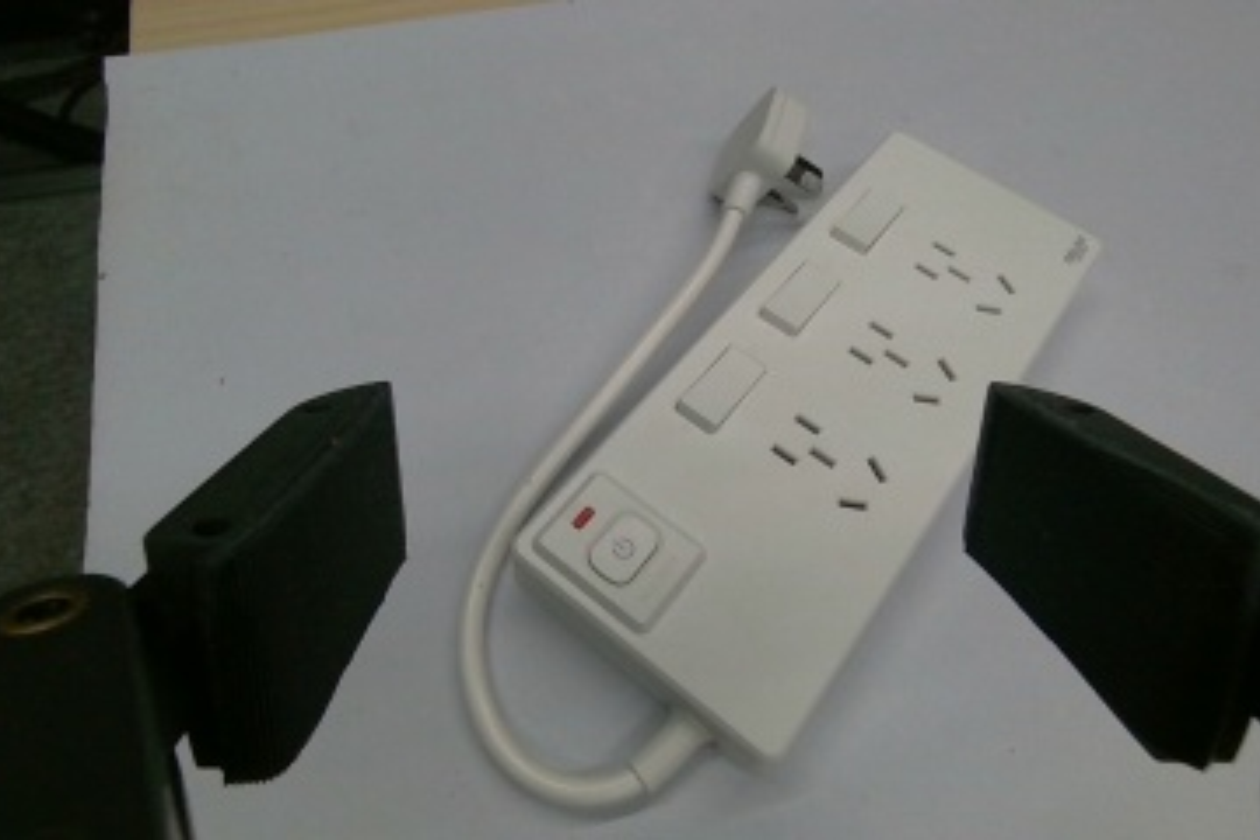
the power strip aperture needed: 8.3 cm
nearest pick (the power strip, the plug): the power strip
